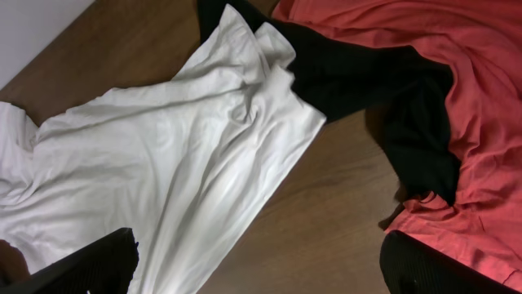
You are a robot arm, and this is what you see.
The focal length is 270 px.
**If the image were flipped top to bottom before planning, on which side, right or left, would the white garment at pixel (164, 160) appear?**
Left.

**Sweeping sideways from the photo's centre, which direction gets you to the black garment at pixel (352, 77) before you hit the edge, left or right?**
Right.

